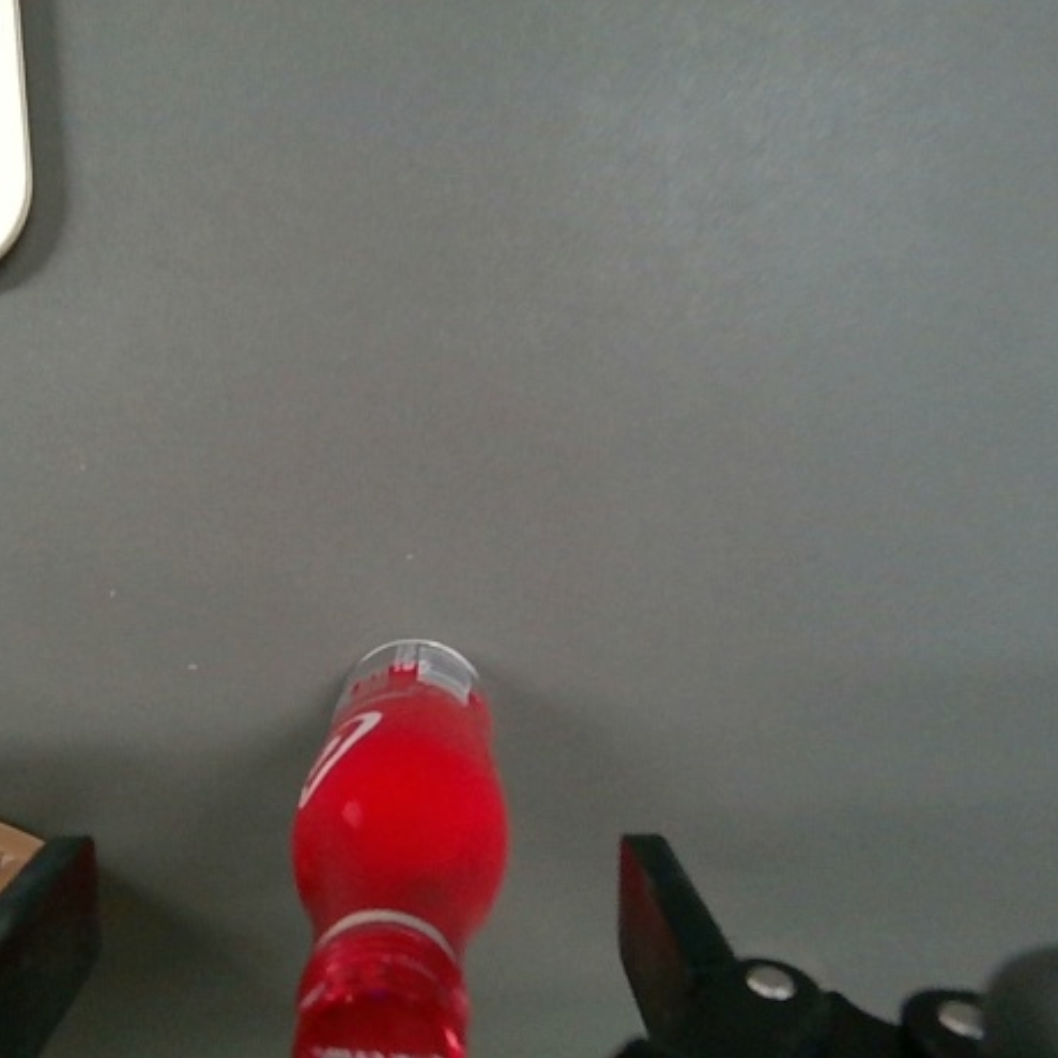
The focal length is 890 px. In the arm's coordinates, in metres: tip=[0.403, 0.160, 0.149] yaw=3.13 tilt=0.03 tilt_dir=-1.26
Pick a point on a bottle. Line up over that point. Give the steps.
Bottle: pixel (399, 819)
Where the gripper would land: (362, 771)
Gap right in the picture: about 0.008 m
Gap up in the picture: about -0.007 m
Picture right, in the arm's axes = (cos(yaw), sin(yaw)) = (cos(3.13), sin(3.13)) = (-1.000, 0.012)
Picture up, in the arm's axes = (-sin(yaw), cos(yaw)) = (-0.012, -1.000)
Move = gap right * picture right + gap up * picture up = 0.008 * (-1.000, 0.012) + (-0.007) * (-0.012, -1.000) = (-0.008, 0.007) m
Goal = tip + move = (0.403, 0.160) + (-0.008, 0.007) = (0.395, 0.167) m
Length of the move = sqrt((-0.008)^2 + 0.007^2) = 0.011 m
Lined up already (within 0.02 m)? 0.011 < 0.02, so yes
